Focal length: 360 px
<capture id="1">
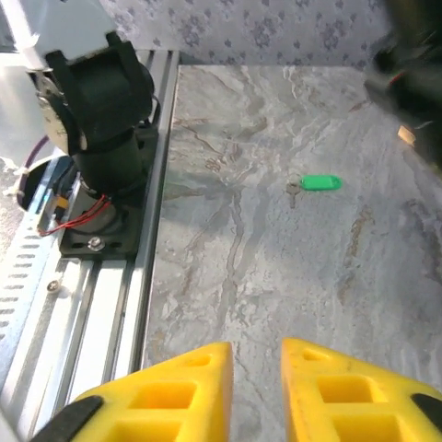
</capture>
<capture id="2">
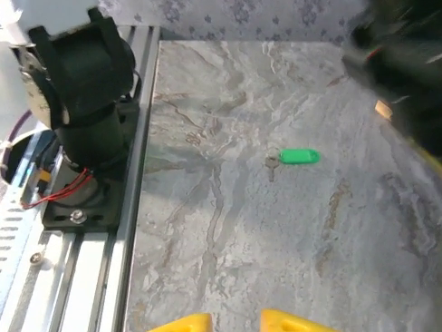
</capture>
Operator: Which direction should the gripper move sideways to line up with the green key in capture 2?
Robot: Right
